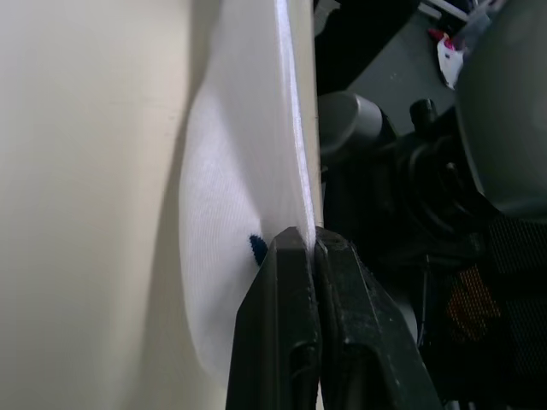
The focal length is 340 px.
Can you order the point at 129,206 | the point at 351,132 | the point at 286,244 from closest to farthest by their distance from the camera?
the point at 286,244, the point at 129,206, the point at 351,132

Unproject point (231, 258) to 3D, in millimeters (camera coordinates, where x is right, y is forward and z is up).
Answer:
(-13, 109, -17)

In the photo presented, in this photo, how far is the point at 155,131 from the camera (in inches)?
6.29

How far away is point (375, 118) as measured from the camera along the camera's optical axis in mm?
400

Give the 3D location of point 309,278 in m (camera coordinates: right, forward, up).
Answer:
(0.008, 0.067, -0.015)

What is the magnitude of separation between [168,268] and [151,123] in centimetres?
7.2

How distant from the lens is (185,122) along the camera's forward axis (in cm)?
16.8

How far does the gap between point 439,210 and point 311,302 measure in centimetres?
26.4

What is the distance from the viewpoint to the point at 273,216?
0.102 meters

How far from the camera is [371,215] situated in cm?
32.8

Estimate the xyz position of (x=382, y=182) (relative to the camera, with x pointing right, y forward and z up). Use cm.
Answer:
(10.7, 32.6, 2.2)

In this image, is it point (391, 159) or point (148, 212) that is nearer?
point (148, 212)

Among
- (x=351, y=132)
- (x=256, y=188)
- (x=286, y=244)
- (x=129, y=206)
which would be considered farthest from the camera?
(x=351, y=132)

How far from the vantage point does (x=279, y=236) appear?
81mm

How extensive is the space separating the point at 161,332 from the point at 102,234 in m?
0.045

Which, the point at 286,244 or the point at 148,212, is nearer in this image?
the point at 286,244

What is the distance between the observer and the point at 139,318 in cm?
12.5

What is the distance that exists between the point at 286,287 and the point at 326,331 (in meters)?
0.011

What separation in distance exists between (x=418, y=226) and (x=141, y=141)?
0.243 meters

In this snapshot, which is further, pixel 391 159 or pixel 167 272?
pixel 391 159

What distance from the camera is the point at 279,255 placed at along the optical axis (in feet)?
0.236

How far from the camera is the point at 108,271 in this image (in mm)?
128

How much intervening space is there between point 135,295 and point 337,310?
0.307 ft
